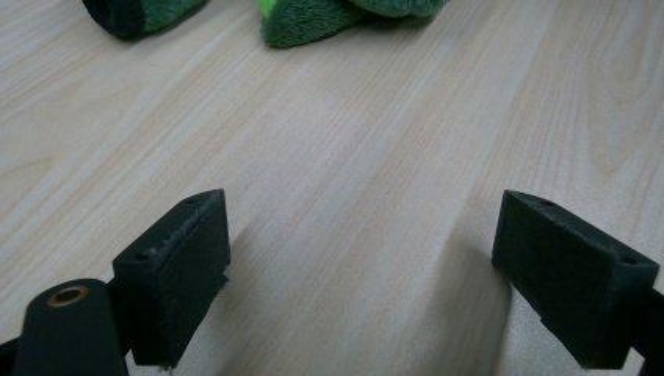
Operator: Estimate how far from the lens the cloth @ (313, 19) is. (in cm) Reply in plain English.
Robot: Approximately 13.4 centimetres.
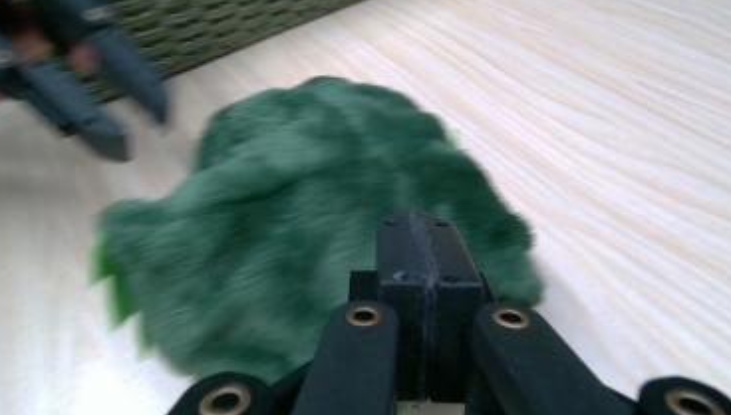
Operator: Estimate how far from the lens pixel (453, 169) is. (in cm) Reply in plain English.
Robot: Approximately 15.8 centimetres.
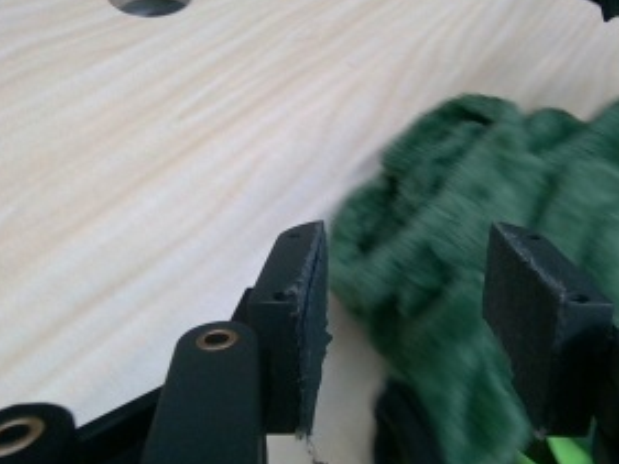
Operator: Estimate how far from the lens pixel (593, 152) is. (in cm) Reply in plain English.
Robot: Approximately 16.6 centimetres.
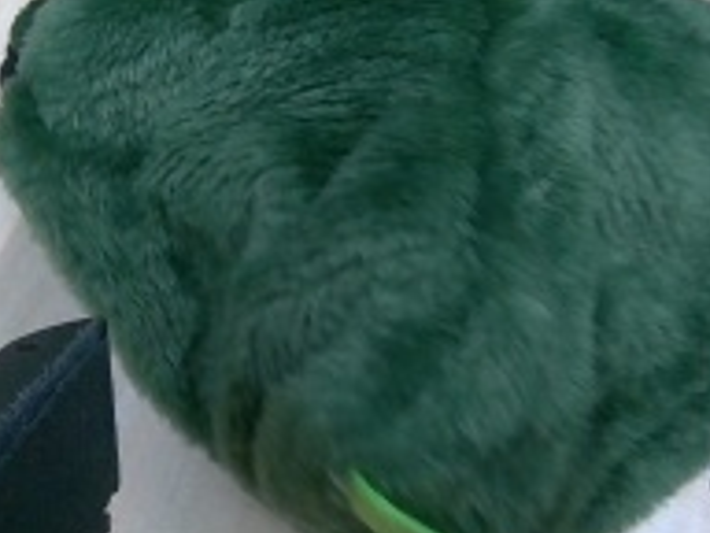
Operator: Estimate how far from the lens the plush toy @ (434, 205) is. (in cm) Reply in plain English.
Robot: Approximately 11.8 centimetres.
